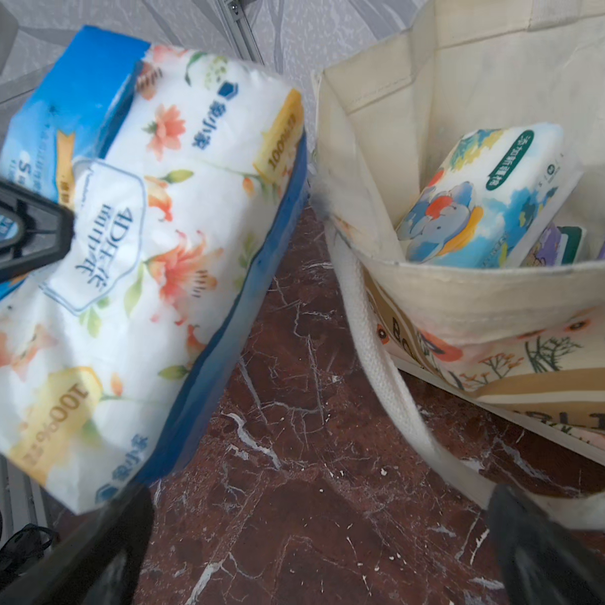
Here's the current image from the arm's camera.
(1) Distance from the jaw tips to the white handle at (369, 337) along the approach axis (centimeters)? Format: JSON
Solution: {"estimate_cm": 8.2}
(2) remaining TCP advance to the canvas bag at (579, 378) (centimeters)? Format: JSON
Solution: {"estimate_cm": 8.7}
(3) Verify: TCP axis passes within 5cm of the white handle at (369, 337). Format: JSON
Solution: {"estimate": true}
(4) lateral offset of the canvas bag at (579, 378) from the gripper fingers (centimeters)? Format: JSON Positive means right.
Solution: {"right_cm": 14.0}
